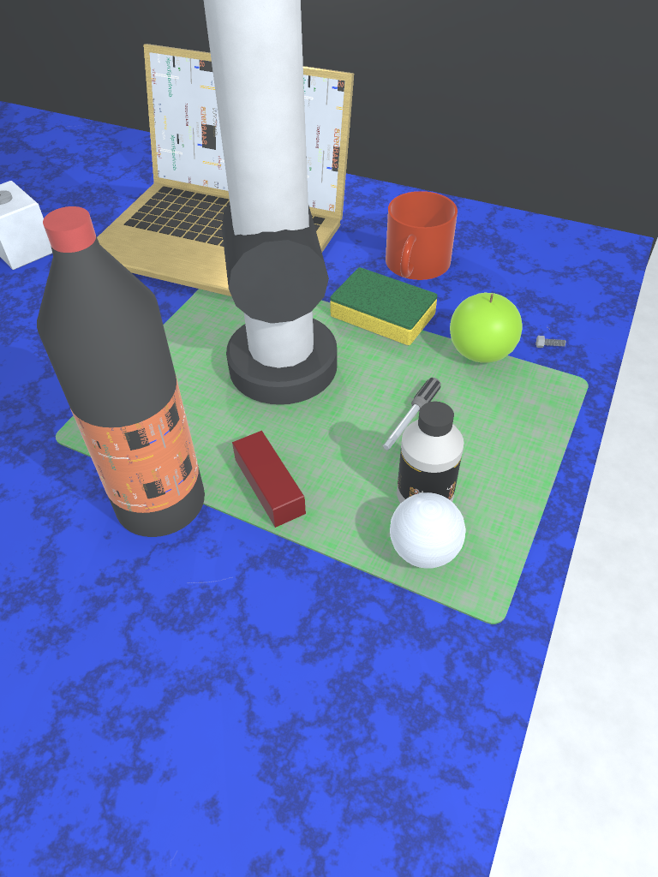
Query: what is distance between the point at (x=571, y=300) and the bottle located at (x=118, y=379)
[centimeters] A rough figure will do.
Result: about 61 centimeters
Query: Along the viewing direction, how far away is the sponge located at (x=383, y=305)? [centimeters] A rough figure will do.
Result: about 84 centimeters
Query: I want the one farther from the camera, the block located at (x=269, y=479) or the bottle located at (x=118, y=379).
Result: the block
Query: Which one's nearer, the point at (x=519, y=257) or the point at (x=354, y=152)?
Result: the point at (x=519, y=257)
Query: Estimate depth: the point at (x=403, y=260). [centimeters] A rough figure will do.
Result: about 87 centimeters
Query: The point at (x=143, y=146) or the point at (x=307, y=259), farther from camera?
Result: the point at (x=143, y=146)
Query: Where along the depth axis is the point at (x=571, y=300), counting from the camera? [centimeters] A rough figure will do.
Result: about 89 centimeters
